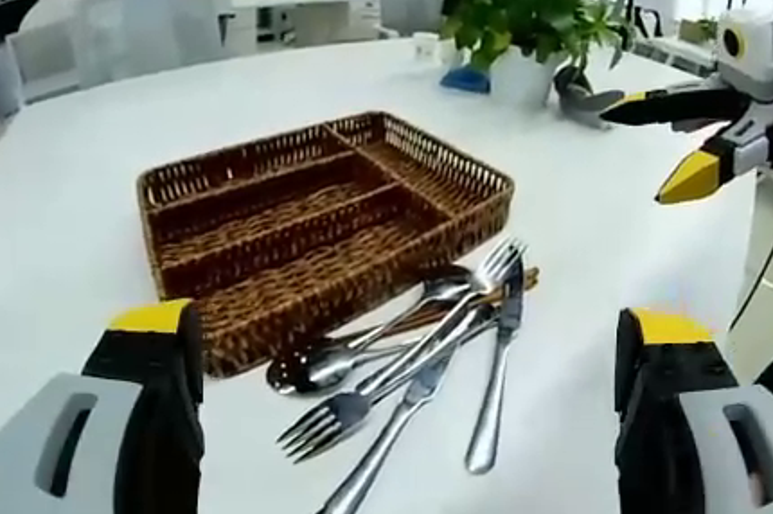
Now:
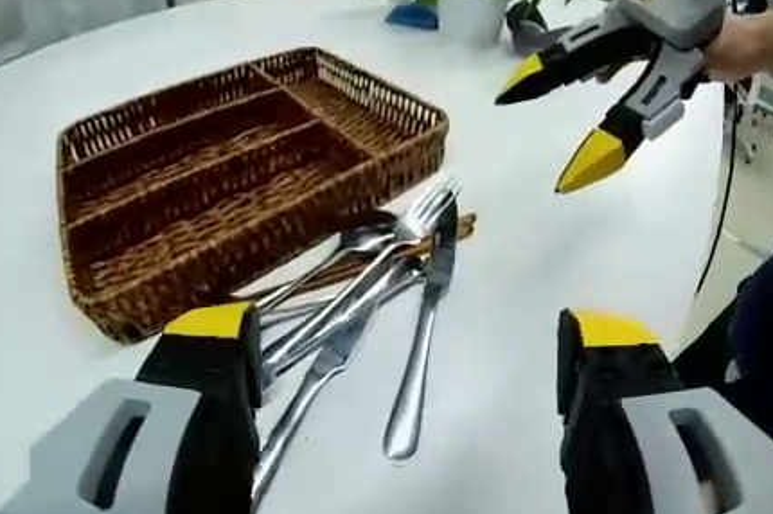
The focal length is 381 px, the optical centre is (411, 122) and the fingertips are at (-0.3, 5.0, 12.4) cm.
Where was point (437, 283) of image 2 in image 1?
[509, 327]
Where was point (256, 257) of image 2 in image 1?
[349, 304]
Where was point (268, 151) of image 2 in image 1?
[353, 209]
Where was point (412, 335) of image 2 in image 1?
[489, 369]
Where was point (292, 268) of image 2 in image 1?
[380, 314]
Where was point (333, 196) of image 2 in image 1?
[418, 252]
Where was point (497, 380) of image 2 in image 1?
[563, 405]
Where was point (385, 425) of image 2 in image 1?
[467, 444]
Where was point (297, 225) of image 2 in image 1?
[387, 276]
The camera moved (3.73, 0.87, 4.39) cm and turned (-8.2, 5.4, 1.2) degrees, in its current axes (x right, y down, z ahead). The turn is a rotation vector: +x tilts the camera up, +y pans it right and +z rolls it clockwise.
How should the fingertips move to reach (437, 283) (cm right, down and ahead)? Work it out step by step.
Match in image 1: (509, 327)
Lens distortion: too large to triangulate
Estimated depth ≈ 25.9 cm
Right of the camera ≈ 1.9 cm
Down from the camera ≈ 11.8 cm
Offset = (right, down, depth) - fingertips = (1.9, 11.8, 25.9) - (-0.3, 5.0, 12.4) = (2.2, 6.8, 13.5) cm
Between the fingers? no
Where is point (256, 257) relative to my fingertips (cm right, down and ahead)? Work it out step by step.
Match in image 1: (349, 304)
Lens distortion: too large to triangulate
Estimated depth ≈ 24.0 cm
Right of the camera ≈ -11.0 cm
Down from the camera ≈ 9.5 cm
Offset = (right, down, depth) - fingertips = (-11.0, 9.5, 24.0) - (-0.3, 5.0, 12.4) = (-10.7, 4.5, 11.6) cm
Between the fingers? no
